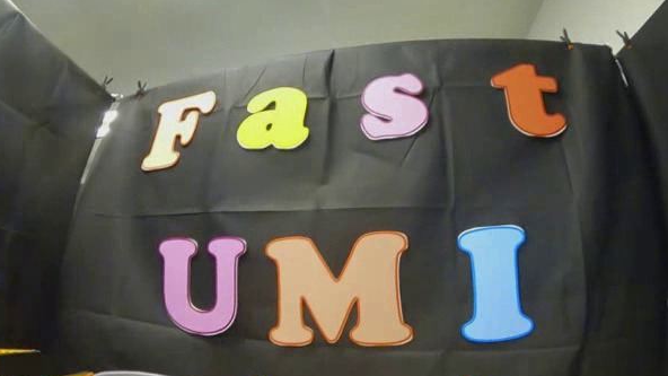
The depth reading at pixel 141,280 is 103.0 centimeters.
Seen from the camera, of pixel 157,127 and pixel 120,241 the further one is pixel 157,127.
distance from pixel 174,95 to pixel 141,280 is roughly 86.4 centimeters
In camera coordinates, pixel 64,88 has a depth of 118.5 centimeters.
